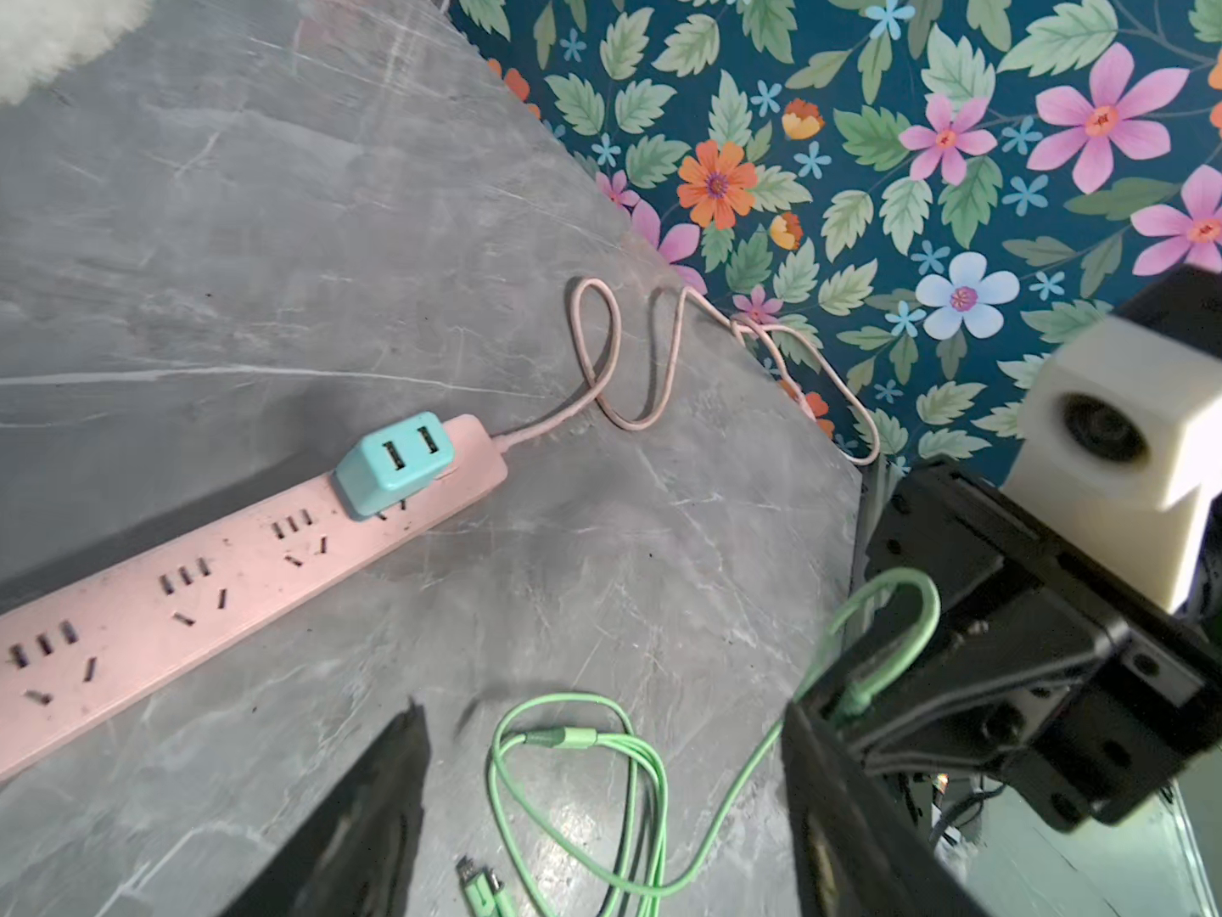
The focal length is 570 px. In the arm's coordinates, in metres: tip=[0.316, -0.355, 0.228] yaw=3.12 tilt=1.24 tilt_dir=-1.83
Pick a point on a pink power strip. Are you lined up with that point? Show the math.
Pink power strip: pixel (12, 686)
Spot straight below the gripper: (324, 847)
Offset right in the picture ≈ -0.114 m
Offset up in the picture ≈ 0.034 m
Picture right, in the arm's axes = (cos(yaw), sin(yaw)) = (cos(3.12), sin(3.12)) = (-1.000, 0.022)
Picture up, in the arm's axes = (-sin(yaw), cos(yaw)) = (-0.022, -1.000)
Move = offset right * picture right + offset up * picture up = -0.114 * (-1.000, 0.022) + 0.034 * (-0.022, -1.000) = (0.113, -0.037) m
Target = tip + move = (0.316, -0.355) + (0.113, -0.037) = (0.429, -0.392) m
Length of the move = sqrt(0.113^2 + (-0.037)^2) = 0.119 m
Lined up (within 0.02 m)? 0.119 >= 0.02, so no
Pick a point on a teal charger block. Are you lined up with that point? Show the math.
Teal charger block: pixel (397, 460)
Spot straight below the gripper: (324, 847)
Offset right in the picture ≈ -0.025 m (measured in the arm's xy plane; from this camera angle, the point appears right of the landing spot)
Offset up in the picture ≈ 0.124 m
Picture right, in the arm's axes = (cos(yaw), sin(yaw)) = (cos(3.12), sin(3.12)) = (-1.000, 0.022)
Picture up, in the arm's axes = (-sin(yaw), cos(yaw)) = (-0.022, -1.000)
Move = offset right * picture right + offset up * picture up = -0.025 * (-1.000, 0.022) + 0.124 * (-0.022, -1.000) = (0.022, -0.125) m
Target = tip + move = (0.316, -0.355) + (0.022, -0.125) = (0.338, -0.480) m
Length of the move = sqrt(0.022^2 + (-0.125)^2) = 0.127 m
Lined up (within 0.02 m)? 0.127 >= 0.02, so no
